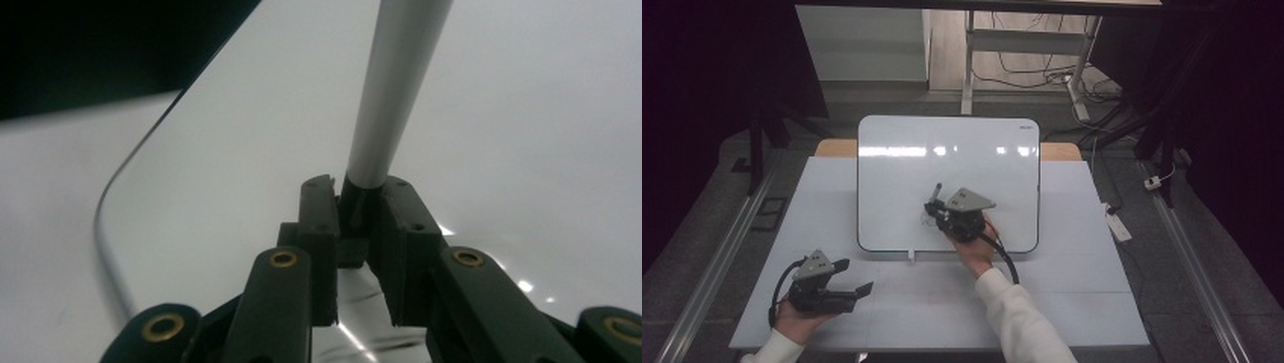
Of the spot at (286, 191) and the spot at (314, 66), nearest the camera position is the spot at (286, 191).
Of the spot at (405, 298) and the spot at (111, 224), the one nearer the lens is the spot at (405, 298).
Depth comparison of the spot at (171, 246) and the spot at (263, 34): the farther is the spot at (263, 34).
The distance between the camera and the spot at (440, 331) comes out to 7.1 cm.
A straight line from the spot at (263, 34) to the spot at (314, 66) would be 5.2 cm long.
